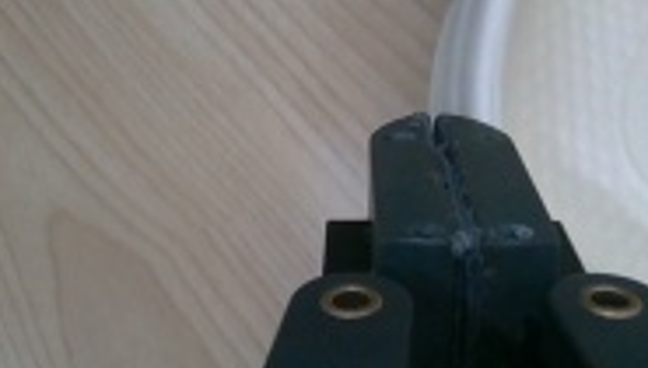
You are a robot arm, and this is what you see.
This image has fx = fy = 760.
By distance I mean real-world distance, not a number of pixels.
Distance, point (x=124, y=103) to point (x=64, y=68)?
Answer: Just about 19 millimeters.
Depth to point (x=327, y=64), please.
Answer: Roughly 171 millimeters from the viewpoint.
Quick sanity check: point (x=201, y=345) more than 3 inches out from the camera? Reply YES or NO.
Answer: YES
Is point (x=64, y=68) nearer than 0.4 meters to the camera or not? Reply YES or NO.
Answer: YES
